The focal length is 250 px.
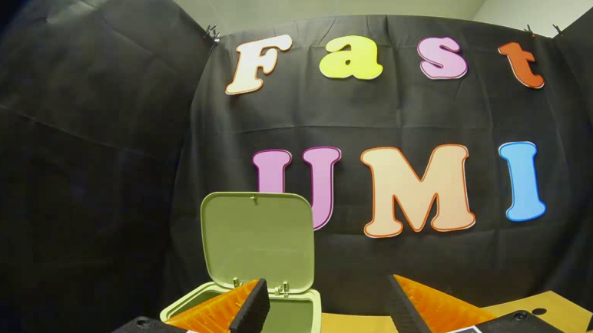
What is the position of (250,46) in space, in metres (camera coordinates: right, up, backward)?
(-0.219, 0.592, -0.944)

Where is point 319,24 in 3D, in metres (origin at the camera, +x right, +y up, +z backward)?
(0.074, 0.676, -0.870)

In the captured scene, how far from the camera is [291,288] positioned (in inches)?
14.43

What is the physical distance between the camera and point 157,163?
75.9 centimetres

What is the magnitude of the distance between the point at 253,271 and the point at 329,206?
391 mm

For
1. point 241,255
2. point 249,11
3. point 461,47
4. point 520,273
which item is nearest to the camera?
point 241,255

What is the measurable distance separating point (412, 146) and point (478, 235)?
37.5cm

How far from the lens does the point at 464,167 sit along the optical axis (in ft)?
1.973

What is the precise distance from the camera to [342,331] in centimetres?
54.0

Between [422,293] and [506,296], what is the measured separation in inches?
32.54

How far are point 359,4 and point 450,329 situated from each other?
2.452 meters

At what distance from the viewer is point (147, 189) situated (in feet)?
2.333

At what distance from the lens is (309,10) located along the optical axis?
187.1 cm

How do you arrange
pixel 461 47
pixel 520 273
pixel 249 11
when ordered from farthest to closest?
pixel 249 11
pixel 461 47
pixel 520 273

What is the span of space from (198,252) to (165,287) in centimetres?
22.5

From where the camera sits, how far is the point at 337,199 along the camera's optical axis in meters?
0.711

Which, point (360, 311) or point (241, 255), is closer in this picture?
point (241, 255)

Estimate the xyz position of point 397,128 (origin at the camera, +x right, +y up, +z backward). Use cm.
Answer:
(30.7, 13.5, -69.9)

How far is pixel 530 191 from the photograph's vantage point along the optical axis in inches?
19.60

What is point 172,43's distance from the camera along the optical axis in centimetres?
74.5

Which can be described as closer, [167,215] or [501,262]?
[501,262]

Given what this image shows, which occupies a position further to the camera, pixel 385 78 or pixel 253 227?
pixel 385 78

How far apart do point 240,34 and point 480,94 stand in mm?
1044
